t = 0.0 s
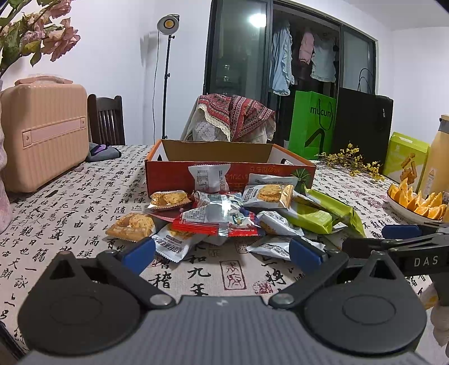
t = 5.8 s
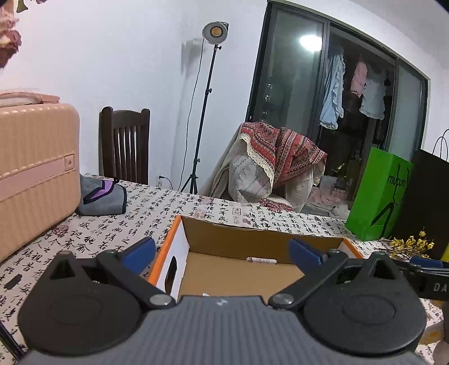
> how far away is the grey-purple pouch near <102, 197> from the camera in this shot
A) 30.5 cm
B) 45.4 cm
B)
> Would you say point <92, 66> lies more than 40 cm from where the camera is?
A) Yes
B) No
A)
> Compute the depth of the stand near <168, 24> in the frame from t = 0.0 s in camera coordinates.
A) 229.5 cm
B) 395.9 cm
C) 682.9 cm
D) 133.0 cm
D)
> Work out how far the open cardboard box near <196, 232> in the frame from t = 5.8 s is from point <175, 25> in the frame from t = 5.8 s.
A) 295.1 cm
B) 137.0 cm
B)
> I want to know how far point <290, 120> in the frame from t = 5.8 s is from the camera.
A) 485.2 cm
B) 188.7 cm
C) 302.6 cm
B)
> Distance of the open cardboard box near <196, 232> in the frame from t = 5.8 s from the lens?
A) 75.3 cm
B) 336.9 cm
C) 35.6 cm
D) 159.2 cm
C)
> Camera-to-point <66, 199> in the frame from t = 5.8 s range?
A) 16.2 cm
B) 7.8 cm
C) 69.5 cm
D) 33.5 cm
D)
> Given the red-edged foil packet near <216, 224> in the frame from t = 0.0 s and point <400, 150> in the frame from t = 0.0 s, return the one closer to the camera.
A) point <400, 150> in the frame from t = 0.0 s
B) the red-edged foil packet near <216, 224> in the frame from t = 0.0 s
B)
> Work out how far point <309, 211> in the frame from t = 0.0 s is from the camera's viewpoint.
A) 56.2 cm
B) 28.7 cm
B)
